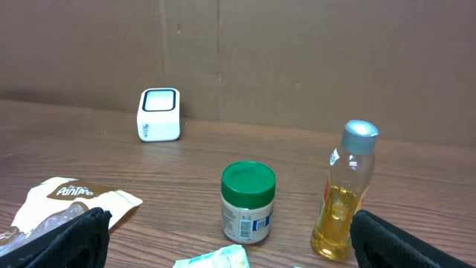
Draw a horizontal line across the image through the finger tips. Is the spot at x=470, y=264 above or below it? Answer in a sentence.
In the image, the spot at x=470, y=264 is below the finger tips.
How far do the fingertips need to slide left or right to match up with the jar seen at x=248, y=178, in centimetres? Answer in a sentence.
The off-center distance of the jar seen at x=248, y=178 from the gripper centerline is 1.4 centimetres right.
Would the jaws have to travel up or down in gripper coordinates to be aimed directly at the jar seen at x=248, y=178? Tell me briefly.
Go down.
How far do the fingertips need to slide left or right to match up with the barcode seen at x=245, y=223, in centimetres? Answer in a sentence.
The off-center distance of the barcode seen at x=245, y=223 from the gripper centerline is 1.1 centimetres right.
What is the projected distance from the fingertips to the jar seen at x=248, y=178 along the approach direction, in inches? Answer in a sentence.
The along-axis distance from the fingertips to the jar seen at x=248, y=178 works out to 6.5 inches.
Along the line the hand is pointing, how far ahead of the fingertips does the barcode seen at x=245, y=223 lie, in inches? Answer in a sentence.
Depth-wise, along the approach, the barcode seen at x=245, y=223 lies in front of the fingers by 5.5 inches.
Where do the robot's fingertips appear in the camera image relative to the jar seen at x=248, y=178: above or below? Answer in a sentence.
In the camera image, the robot's fingertips are below the jar seen at x=248, y=178.
